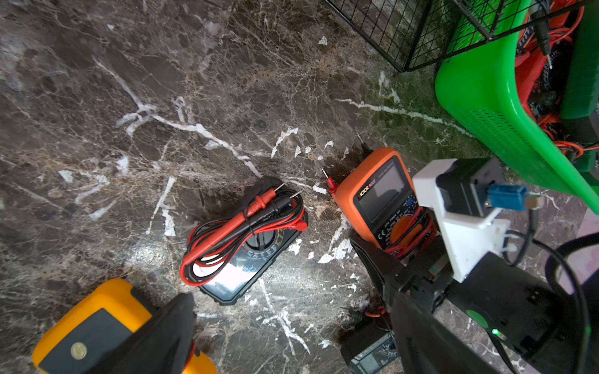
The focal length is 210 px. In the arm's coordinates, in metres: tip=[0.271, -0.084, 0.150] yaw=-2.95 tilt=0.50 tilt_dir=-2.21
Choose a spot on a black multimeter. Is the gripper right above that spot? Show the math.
Black multimeter: pixel (242, 239)
Spot straight below the gripper: (252, 235)
Error right in the picture ≈ -0.008 m
Error up in the picture ≈ -0.003 m
Picture right, in the arm's axes = (cos(yaw), sin(yaw)) = (cos(-2.95), sin(-2.95)) = (-0.982, -0.190)
Picture up, in the arm's axes = (-sin(yaw), cos(yaw)) = (0.190, -0.982)
Move = error right × picture right + error up × picture up = -0.008 × (-0.982, -0.190) + (-0.003) × (0.190, -0.982) = (0.007, 0.004) m
Target = tip + move = (0.271, -0.084) + (0.007, 0.004) = (0.278, -0.080) m
Length of the move = √(0.007² + 0.004²) = 0.008 m
Lined up (within 0.02 m)? 0.008 < 0.02, so yes
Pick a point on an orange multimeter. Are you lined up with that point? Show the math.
Orange multimeter: pixel (379, 200)
Spot straight below the gripper: (252, 235)
Error right in the picture ≈ 0.135 m
Error up in the picture ≈ 0.020 m
Picture right, in the arm's axes = (cos(yaw), sin(yaw)) = (cos(-2.95), sin(-2.95)) = (-0.982, -0.190)
Picture up, in the arm's axes = (-sin(yaw), cos(yaw)) = (0.190, -0.982)
Move = error right × picture right + error up × picture up = 0.135 × (-0.982, -0.190) + 0.020 × (0.190, -0.982) = (-0.129, -0.045) m
Target = tip + move = (0.271, -0.084) + (-0.129, -0.045) = (0.142, -0.129) m
Length of the move = √((-0.129)² + (-0.045)²) = 0.137 m
Lined up (within 0.02 m)? 0.137 ≥ 0.02, so no
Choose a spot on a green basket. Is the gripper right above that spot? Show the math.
Green basket: pixel (485, 106)
Spot straight below the gripper: (252, 235)
Error right in the picture ≈ 0.252 m
Error up in the picture ≈ 0.113 m
Picture right, in the arm's axes = (cos(yaw), sin(yaw)) = (cos(-2.95), sin(-2.95)) = (-0.982, -0.190)
Picture up, in the arm's axes = (-sin(yaw), cos(yaw)) = (0.190, -0.982)
Move = error right × picture right + error up × picture up = 0.252 × (-0.982, -0.190) + 0.113 × (0.190, -0.982) = (-0.226, -0.159) m
Target = tip + move = (0.271, -0.084) + (-0.226, -0.159) = (0.045, -0.243) m
Length of the move = √((-0.226)² + (-0.159)²) = 0.276 m
Lined up (within 0.02 m)? 0.276 ≥ 0.02, so no
